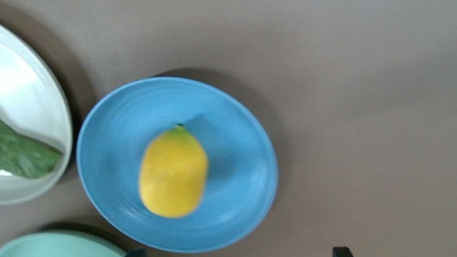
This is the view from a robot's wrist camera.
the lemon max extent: 86 mm
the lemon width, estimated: 59 mm
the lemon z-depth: 273 mm
